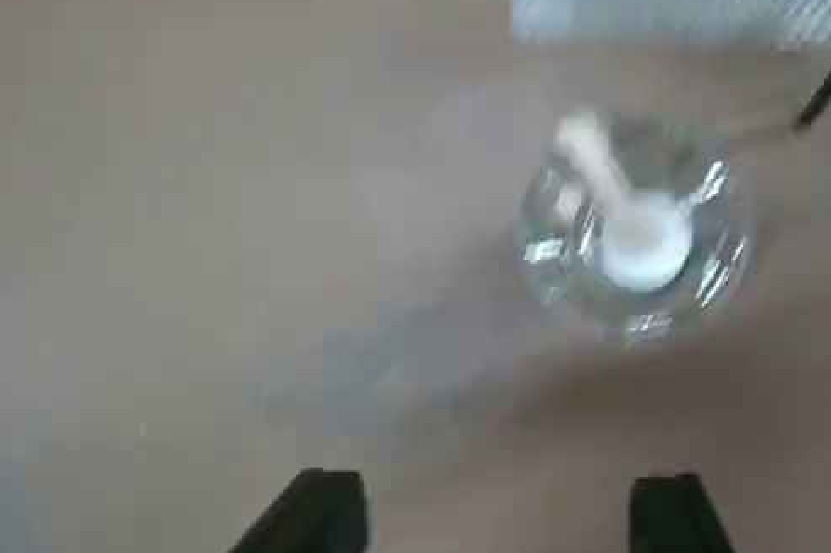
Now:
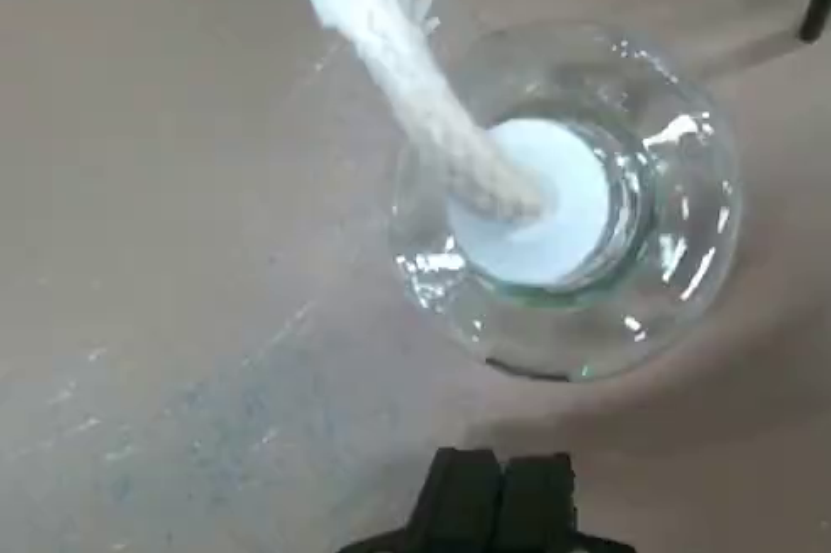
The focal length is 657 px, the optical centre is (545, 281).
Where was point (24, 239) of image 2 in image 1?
[217, 227]
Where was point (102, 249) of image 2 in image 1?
[276, 239]
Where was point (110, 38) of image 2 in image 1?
[299, 87]
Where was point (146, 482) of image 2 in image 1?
[291, 412]
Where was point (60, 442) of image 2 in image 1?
[229, 378]
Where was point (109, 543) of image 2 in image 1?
[258, 455]
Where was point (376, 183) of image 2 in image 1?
[485, 209]
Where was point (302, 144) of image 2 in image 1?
[433, 176]
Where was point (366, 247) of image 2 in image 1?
[474, 253]
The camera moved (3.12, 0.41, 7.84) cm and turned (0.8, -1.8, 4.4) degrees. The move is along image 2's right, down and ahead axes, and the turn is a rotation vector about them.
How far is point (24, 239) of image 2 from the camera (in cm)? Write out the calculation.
Same point in image 1: (217, 227)
Lens distortion: small
With the camera's turn undone = (217, 227) rotated by (-0.8, 1.8, -4.4) degrees = (240, 261)
Shift in x = 240 - 24 = 216 px
Pixels from centre = 240 - 545 = -305 px
Depth = (focal length * move right - pixels from centre * move ahead) / shift = (657 * 3.12 - (-305) * 7.84) / 216 = (2049.84 - (-2391.2)) / 216 = 4441.04 / 216 = 20.6 cm
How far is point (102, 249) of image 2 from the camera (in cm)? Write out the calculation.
Same point in image 1: (276, 239)
Lens distortion: small
With the camera's turn undone = (276, 239) rotated by (-0.8, 1.8, -4.4) degrees = (298, 268)
Shift in x = 298 - 102 = 196 px
Pixels from centre = 298 - 545 = -247 px
Depth = (focal length * move right - pixels from centre * move ahead) / shift = (657 * 3.12 - (-247) * 7.84) / 196 = (2049.84 - (-1936.48)) / 196 = 3986.32 / 196 = 20.3 cm
